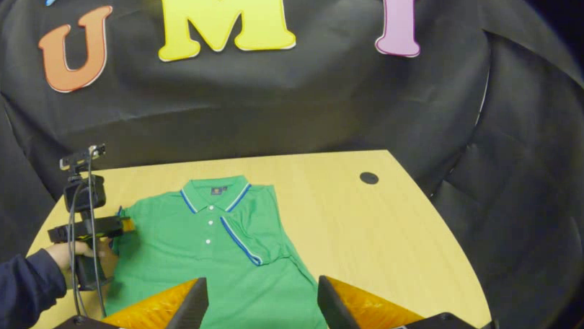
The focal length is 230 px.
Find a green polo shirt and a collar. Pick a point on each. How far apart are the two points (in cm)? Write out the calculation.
Green polo shirt: at (208, 234), depth ≈ 46.3 cm
Collar: at (198, 189), depth ≈ 58.7 cm
Offset in the image plane ≈ 11.6 cm
Depth offset = 58.7 - 46.3 = 12.4 cm
Total distance = √(offset in the image plane² + depth offset²) = √(11.6² + 12.4²) = 17.0 cm
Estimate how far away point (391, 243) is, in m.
0.411
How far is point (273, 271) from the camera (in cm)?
38.3
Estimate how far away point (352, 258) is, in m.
0.393
